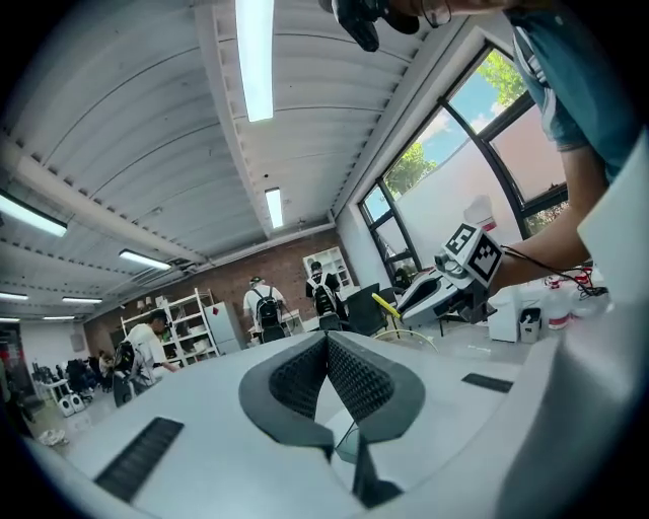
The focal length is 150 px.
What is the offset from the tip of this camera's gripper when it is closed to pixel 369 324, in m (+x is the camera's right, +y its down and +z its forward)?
(0.585, 0.904, 1.872)

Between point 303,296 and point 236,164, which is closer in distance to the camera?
point 236,164

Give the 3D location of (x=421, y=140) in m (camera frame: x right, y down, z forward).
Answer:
(1.444, -1.780, 1.785)

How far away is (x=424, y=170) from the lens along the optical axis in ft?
6.59

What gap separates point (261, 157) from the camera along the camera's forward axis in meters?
1.80

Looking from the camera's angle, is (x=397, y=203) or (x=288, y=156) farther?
(x=397, y=203)

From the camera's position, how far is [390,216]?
3083mm

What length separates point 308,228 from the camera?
4.58 m

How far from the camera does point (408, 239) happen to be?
109.66 inches

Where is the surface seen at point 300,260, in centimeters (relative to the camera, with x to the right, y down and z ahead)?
(-78.0, 11.1, 448.1)

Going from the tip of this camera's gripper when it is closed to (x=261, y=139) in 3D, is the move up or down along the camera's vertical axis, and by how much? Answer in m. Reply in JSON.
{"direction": "up", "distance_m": 1.497}

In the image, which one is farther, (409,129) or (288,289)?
(288,289)

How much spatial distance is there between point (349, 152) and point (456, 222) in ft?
6.88

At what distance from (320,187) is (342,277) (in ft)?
8.50

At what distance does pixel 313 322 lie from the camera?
165.71 inches

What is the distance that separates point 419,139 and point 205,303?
6.09 m

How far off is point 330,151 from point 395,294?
2.94 m

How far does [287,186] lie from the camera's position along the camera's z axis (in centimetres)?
266.4

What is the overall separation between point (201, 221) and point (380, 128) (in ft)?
11.56

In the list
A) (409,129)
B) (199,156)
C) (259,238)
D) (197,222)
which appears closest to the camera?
(199,156)

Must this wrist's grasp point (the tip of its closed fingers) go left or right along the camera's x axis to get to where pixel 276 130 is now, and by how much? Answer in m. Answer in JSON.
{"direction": "left", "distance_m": 0.620}

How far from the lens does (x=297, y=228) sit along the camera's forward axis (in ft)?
14.96

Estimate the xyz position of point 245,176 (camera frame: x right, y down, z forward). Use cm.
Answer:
(-107.2, -105.3, 175.2)

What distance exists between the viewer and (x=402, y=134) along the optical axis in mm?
1775

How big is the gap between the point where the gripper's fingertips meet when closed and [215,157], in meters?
2.32

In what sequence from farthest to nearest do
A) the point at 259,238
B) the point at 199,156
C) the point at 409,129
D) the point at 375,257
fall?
the point at 259,238
the point at 375,257
the point at 409,129
the point at 199,156

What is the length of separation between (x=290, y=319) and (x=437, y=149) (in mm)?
4520
